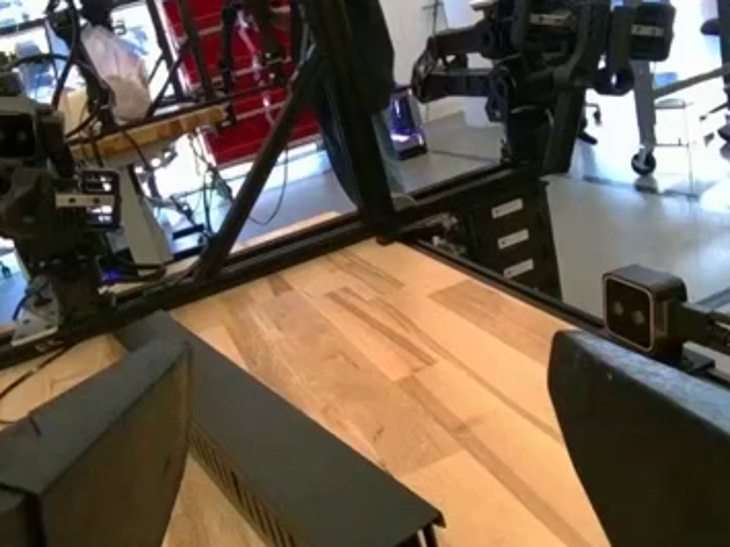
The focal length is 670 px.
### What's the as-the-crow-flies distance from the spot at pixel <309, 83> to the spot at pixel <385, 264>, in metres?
0.23 metres

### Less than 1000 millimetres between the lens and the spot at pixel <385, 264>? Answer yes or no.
yes

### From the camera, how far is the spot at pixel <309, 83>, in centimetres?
Estimated at 73 centimetres.

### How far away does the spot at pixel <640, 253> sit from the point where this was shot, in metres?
Maybe 2.23 metres.

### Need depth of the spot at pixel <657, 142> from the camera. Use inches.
116 inches or so.

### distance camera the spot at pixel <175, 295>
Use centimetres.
I'd say 70 centimetres.

